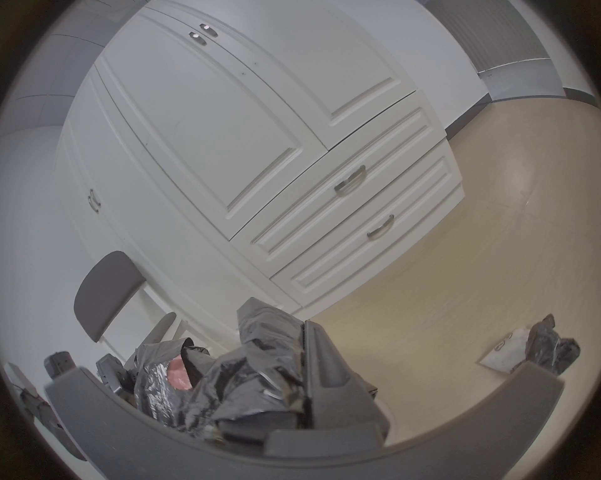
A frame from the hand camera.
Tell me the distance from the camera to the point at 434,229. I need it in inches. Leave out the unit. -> 19.8
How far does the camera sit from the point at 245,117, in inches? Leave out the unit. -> 14.3
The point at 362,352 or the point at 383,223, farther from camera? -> point at 383,223
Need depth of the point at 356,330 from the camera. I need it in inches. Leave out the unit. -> 17.9
